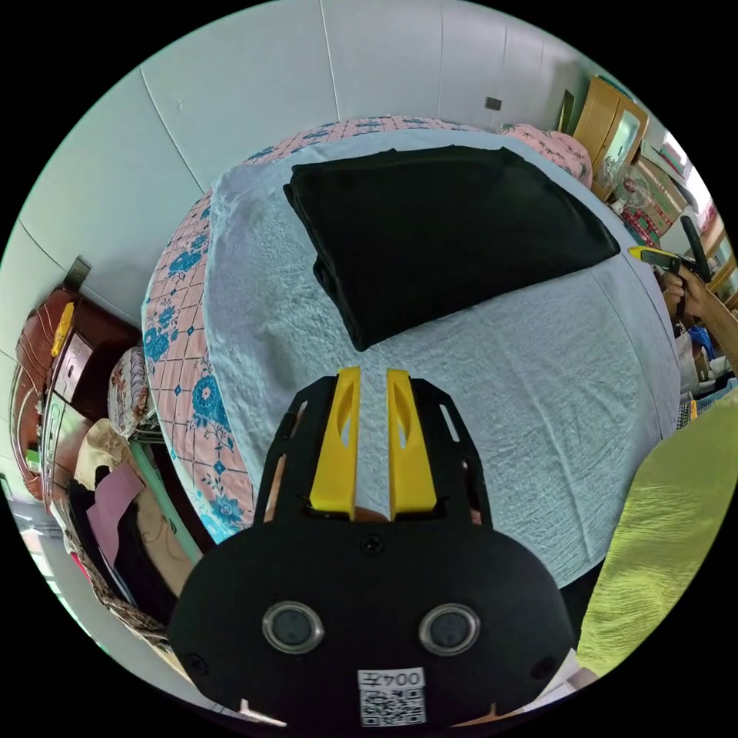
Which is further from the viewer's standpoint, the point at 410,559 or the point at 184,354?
the point at 184,354

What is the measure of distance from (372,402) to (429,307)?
117 millimetres

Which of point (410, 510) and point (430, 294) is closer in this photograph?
point (410, 510)

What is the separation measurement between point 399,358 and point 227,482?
0.785ft

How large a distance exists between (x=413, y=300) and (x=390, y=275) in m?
0.038

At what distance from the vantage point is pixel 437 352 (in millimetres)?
223

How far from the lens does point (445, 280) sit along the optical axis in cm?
22.6

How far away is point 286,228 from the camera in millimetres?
287

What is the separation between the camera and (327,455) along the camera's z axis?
0.244ft

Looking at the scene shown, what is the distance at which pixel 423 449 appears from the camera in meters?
0.077

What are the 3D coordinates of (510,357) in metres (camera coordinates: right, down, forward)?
(0.158, -0.019, 0.218)

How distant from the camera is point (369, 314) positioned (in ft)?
0.692

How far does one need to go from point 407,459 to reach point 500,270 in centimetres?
27.6

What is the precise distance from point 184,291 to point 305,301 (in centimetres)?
25.2

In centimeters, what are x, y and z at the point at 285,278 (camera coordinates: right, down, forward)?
(-11.3, -12.6, 25.6)

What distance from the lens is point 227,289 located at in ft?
0.793

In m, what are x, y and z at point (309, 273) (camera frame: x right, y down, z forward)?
(-0.080, -0.131, 0.256)

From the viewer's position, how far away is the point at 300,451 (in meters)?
0.075

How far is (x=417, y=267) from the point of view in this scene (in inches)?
8.92

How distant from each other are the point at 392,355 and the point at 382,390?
0.038 metres
